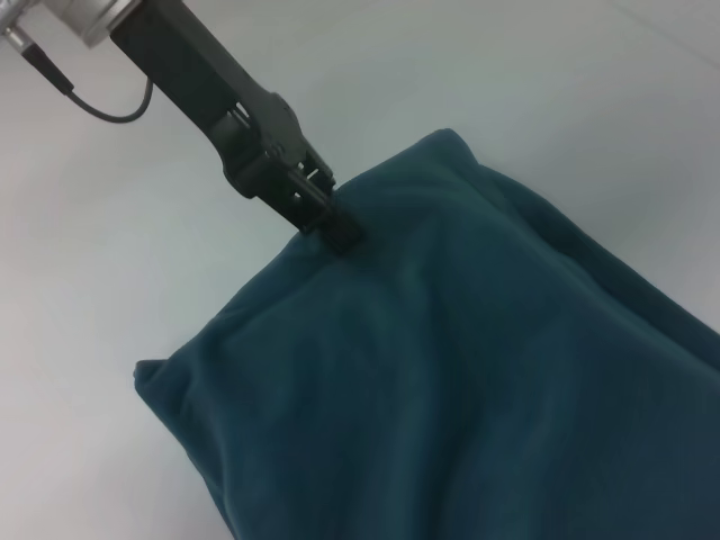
Please tell me the depth of point (651,275) as seen from the camera. Say it as you would aloud.
fifteen inches
Please tell me the depth of point (27,431) as seen from the camera. Say it as you would aloud.
sixteen inches
Please tell me the depth of point (574,32) as seen from the camera. Say it as you would aloud.
twenty inches
Please tell me the depth of point (515,264) as seen from the camera. Say it as you would aloud.
fifteen inches
Please tell me the depth of point (368,97) as seen from the camera. Say it as you would aloud.
twenty inches
Please tell me the depth of point (502,205) as seen from the camera. Say it as you would aloud.
sixteen inches
If I'm looking through this camera, how far away is point (116,448)? Say it as you would aloud.
fifteen inches
